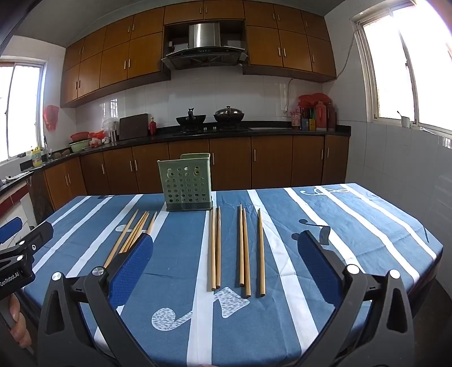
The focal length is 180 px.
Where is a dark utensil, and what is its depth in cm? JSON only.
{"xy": [225, 115], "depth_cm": 166.1}
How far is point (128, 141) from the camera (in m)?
1.624
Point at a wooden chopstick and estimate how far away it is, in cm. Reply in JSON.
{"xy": [126, 228], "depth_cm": 37.6}
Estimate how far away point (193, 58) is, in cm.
149.5
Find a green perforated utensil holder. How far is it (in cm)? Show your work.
Pixel: (186, 177)
Edge pixels: (161, 183), (210, 181)
Apparent size = sqrt((210 - 161)^2 + (183 - 181)^2) = 49 px
Actual size: about 13.1 cm
Distance from the camera = focal length * actual size / apparent size = 180 * 13.1 / 49 = 48.1 cm
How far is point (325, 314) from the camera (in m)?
0.158
